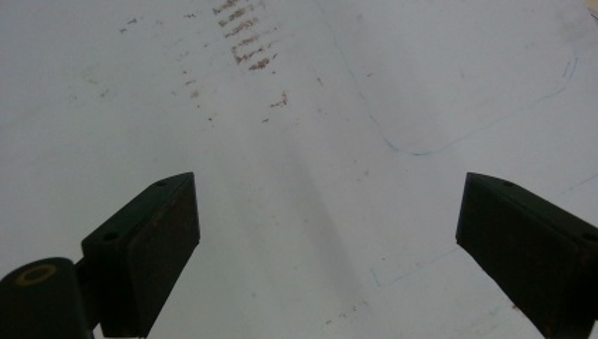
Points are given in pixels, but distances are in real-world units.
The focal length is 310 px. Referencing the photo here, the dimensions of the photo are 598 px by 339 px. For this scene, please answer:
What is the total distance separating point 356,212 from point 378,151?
0.049m

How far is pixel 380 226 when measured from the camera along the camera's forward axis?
0.230 meters

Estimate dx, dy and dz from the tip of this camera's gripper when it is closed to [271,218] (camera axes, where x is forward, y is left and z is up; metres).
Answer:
(0.114, 0.028, -0.027)

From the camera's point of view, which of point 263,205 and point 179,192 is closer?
point 179,192

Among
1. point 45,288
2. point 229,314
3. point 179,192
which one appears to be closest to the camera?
point 45,288

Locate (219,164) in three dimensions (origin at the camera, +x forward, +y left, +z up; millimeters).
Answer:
(228, 58, 4)

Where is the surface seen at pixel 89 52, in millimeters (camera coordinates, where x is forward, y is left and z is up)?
(230, 157, 89)

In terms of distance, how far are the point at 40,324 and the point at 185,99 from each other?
20.1 centimetres

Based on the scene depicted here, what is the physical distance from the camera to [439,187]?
0.234 metres

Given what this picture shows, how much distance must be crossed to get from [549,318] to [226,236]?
0.192 m

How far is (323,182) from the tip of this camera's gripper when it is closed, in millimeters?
118

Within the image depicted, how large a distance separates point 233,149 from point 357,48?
124 mm

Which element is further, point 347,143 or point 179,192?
point 347,143

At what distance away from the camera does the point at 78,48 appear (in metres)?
0.229

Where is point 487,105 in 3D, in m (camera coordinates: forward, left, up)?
(0.241, -0.150, 0.051)

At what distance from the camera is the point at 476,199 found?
0.087 metres

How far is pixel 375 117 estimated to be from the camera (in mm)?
236

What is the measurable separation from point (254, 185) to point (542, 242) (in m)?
0.183

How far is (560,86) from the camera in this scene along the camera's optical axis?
245mm

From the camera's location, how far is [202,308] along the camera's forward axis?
0.721 ft

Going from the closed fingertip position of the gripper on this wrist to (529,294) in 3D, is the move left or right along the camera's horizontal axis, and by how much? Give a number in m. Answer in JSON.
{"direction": "right", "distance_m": 0.044}

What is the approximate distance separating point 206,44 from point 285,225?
0.150 metres

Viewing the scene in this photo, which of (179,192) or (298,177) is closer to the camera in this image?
(179,192)

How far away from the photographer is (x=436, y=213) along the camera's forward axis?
0.232 meters

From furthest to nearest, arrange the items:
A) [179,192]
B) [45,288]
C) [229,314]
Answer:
[229,314] > [179,192] > [45,288]

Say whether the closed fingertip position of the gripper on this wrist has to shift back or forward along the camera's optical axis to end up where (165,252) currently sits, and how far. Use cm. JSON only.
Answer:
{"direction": "back", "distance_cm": 3.6}

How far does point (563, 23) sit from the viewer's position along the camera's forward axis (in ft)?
0.820
